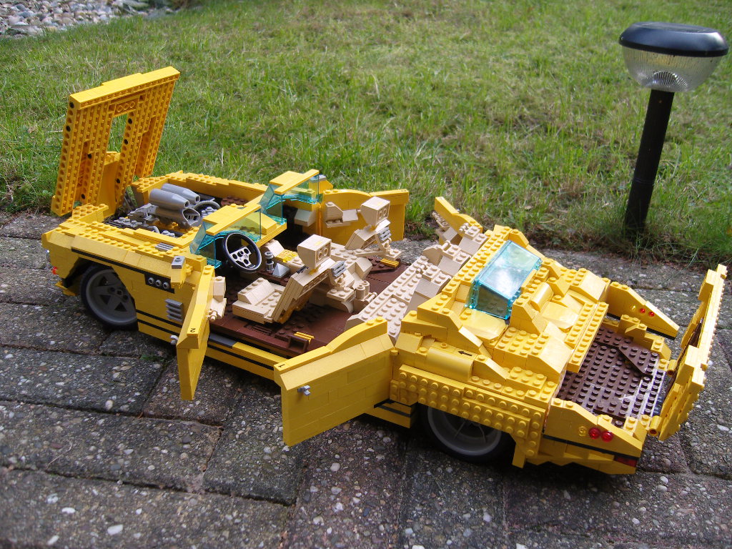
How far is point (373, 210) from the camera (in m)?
0.654
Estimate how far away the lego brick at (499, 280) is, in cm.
56.0
